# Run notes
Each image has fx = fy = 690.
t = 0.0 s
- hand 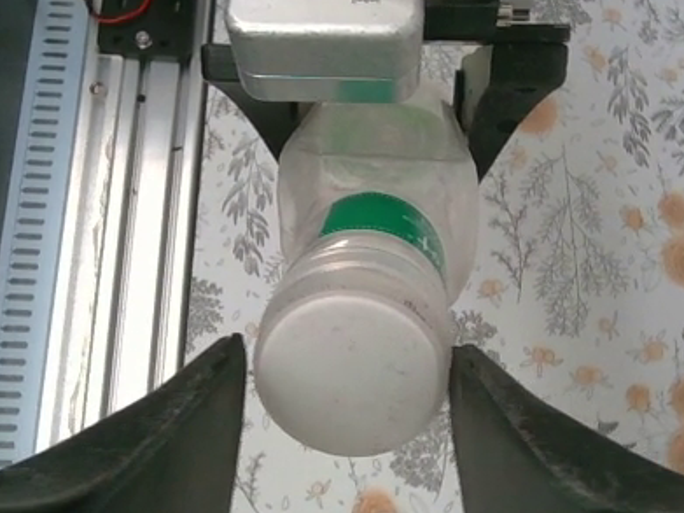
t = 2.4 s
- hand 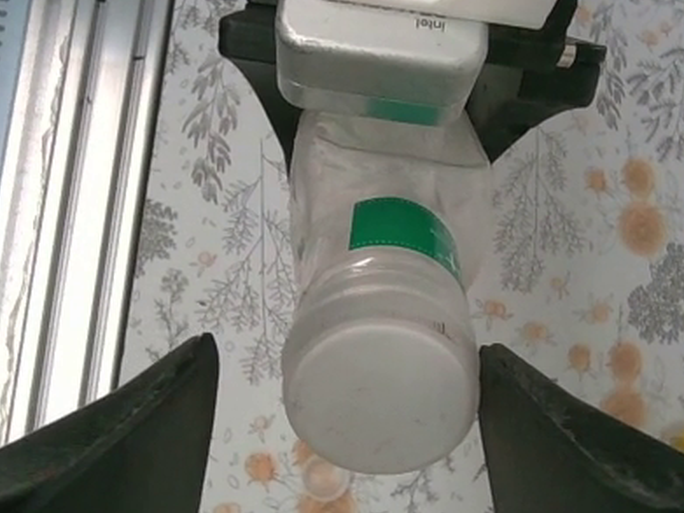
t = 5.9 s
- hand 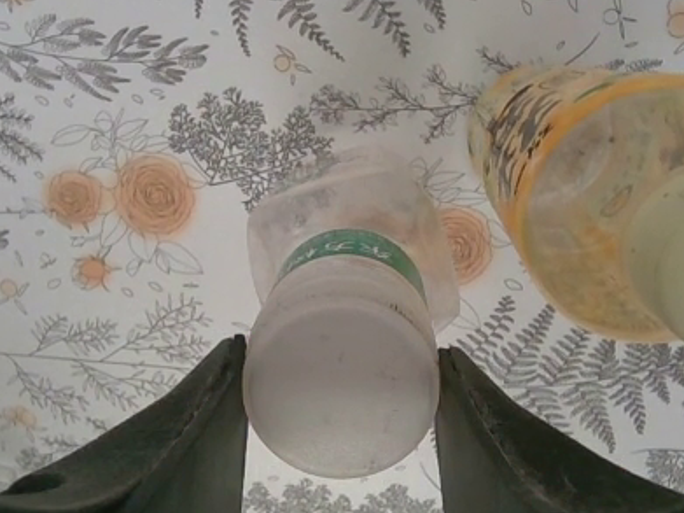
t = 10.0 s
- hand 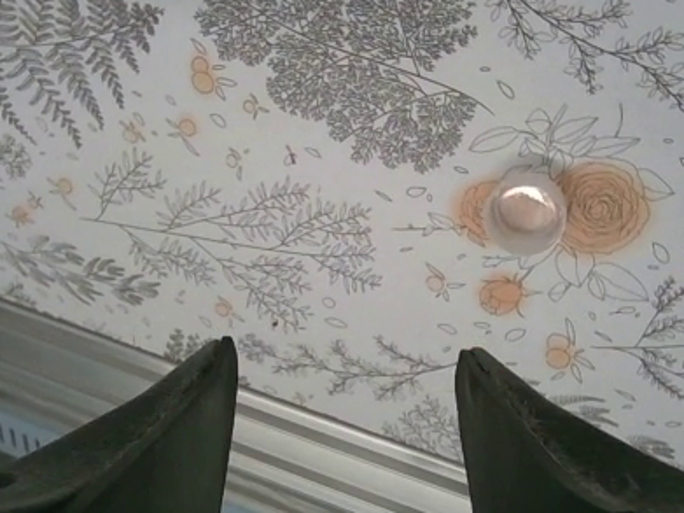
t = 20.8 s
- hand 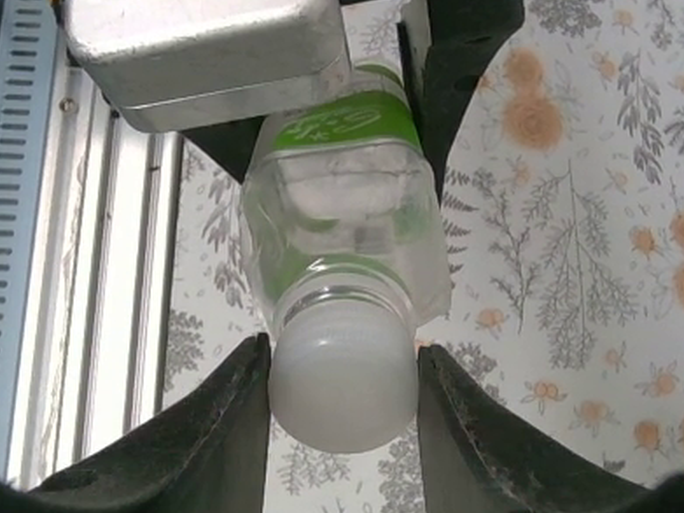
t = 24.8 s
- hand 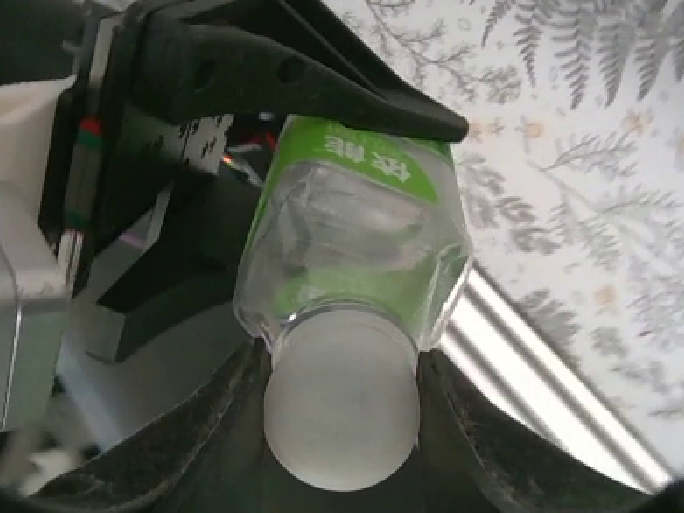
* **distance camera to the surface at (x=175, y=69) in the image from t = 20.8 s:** 11 cm
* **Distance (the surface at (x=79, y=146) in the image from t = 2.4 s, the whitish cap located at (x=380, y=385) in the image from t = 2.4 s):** 40 cm
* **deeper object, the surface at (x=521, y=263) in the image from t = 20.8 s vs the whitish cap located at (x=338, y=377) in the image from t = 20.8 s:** The surface at (x=521, y=263) in the image from t = 20.8 s
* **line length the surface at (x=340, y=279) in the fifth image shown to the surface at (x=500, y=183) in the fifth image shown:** 37 cm
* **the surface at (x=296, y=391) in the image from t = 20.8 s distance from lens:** 14 cm
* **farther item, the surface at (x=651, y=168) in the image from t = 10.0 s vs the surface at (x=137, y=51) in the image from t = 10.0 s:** The surface at (x=137, y=51) in the image from t = 10.0 s
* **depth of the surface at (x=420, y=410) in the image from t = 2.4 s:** 13 cm
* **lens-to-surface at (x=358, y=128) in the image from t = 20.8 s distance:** 19 cm
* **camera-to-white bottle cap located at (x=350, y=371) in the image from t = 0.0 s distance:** 13 cm
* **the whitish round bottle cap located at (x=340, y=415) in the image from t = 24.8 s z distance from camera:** 13 cm
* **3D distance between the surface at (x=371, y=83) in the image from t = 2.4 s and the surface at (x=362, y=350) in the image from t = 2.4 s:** 5 cm
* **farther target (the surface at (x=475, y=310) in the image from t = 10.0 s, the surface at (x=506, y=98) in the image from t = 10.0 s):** The surface at (x=475, y=310) in the image from t = 10.0 s
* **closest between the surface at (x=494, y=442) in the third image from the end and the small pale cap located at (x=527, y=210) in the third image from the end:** The surface at (x=494, y=442) in the third image from the end
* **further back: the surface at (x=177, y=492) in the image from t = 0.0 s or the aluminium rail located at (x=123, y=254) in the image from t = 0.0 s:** The aluminium rail located at (x=123, y=254) in the image from t = 0.0 s
